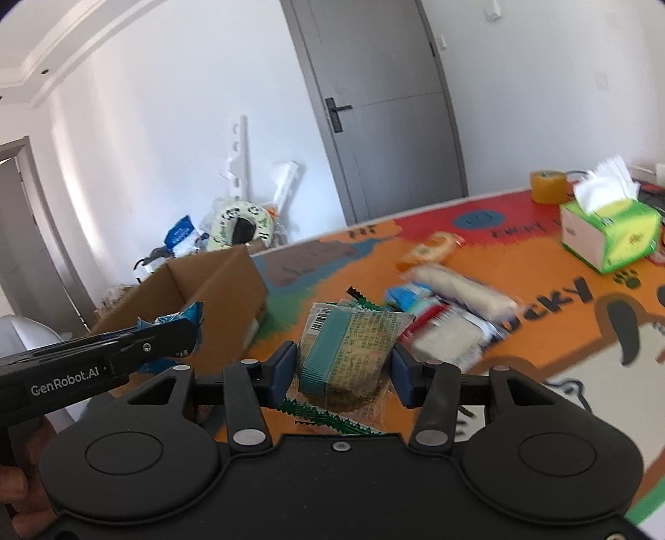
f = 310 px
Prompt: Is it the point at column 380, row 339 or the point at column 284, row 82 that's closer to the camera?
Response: The point at column 380, row 339

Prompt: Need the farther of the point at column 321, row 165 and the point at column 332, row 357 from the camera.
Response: The point at column 321, row 165

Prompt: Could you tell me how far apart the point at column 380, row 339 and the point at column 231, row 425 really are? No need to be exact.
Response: 79 mm

